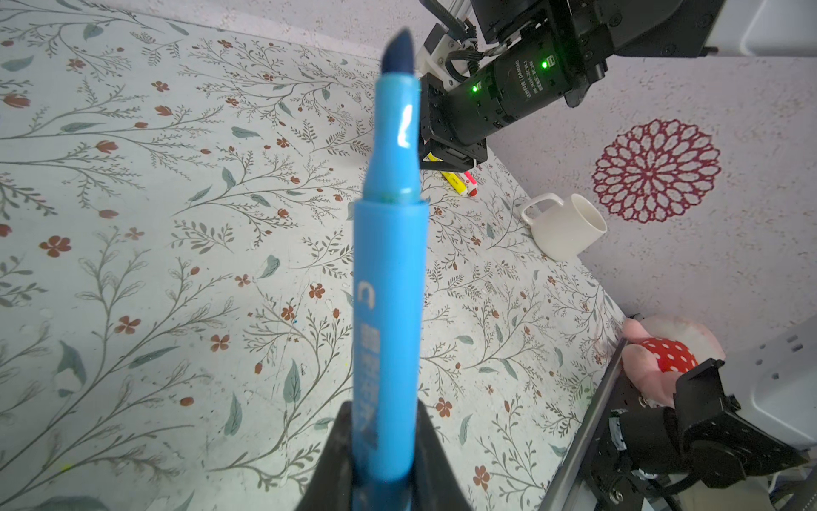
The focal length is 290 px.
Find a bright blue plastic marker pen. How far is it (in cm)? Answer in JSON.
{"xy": [389, 210], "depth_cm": 5.2}
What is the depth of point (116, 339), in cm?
20.3
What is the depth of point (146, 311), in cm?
22.0
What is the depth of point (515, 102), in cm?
24.8
